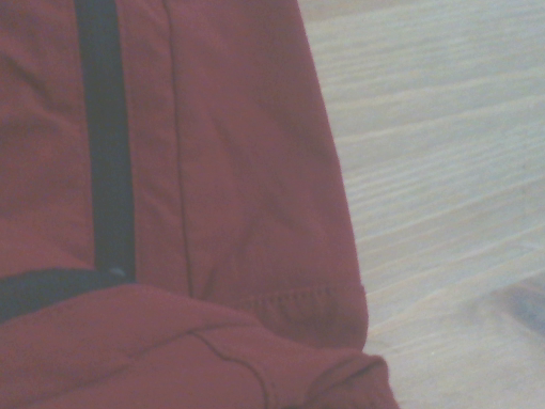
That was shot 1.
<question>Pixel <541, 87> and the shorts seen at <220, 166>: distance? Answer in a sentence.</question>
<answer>From pixel <541, 87> to the shorts seen at <220, 166> it is 12.0 centimeters.</answer>
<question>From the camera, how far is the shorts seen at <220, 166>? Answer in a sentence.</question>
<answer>The camera depth at the shorts seen at <220, 166> is 18.9 centimeters.</answer>
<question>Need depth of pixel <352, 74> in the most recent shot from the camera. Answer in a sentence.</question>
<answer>The estimated depth of pixel <352, 74> in the most recent shot from the camera is 20.8 centimeters.</answer>
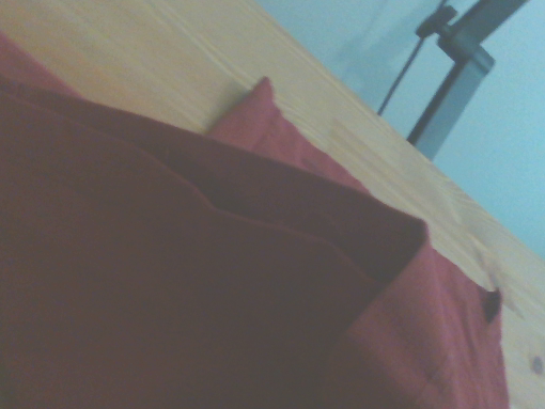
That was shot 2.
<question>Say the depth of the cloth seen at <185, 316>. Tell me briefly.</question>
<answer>The cloth seen at <185, 316> sits 24.3 centimeters from the camera.</answer>
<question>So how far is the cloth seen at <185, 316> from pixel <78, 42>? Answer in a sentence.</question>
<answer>Between the cloth seen at <185, 316> and pixel <78, 42>, the distance is 13.4 centimeters.</answer>
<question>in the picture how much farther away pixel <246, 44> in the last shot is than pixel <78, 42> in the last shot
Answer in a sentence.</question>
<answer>The difference in camera distance, pixel <246, 44> in the last shot minus pixel <78, 42> in the last shot, is 9.5 centimeters.</answer>
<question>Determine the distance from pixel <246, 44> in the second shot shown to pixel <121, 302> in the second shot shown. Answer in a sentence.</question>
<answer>Measured in 3D, the distance from pixel <246, 44> in the second shot shown to pixel <121, 302> in the second shot shown is 20.5 centimeters.</answer>
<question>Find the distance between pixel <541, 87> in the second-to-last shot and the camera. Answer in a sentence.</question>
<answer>Pixel <541, 87> in the second-to-last shot sits 22.8 centimeters from the camera.</answer>
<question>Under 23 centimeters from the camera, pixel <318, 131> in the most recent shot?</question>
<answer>no</answer>
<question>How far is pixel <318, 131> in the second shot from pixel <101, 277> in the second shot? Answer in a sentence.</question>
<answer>Measured point to point, pixel <318, 131> in the second shot and pixel <101, 277> in the second shot are 20.2 centimeters apart.</answer>
